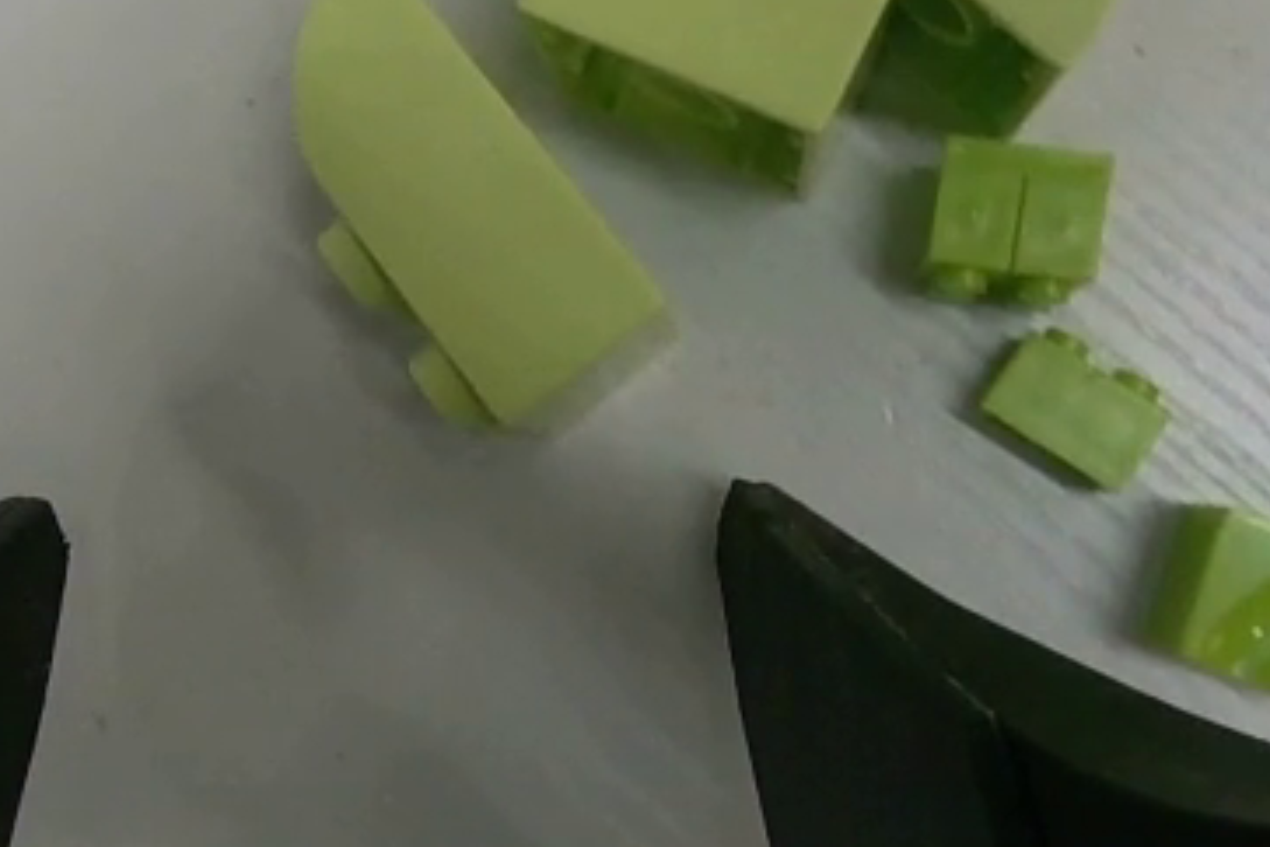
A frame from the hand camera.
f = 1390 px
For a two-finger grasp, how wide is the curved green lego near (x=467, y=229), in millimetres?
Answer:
24
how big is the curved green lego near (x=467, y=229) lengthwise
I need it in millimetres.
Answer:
44
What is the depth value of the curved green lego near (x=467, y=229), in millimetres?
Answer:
129
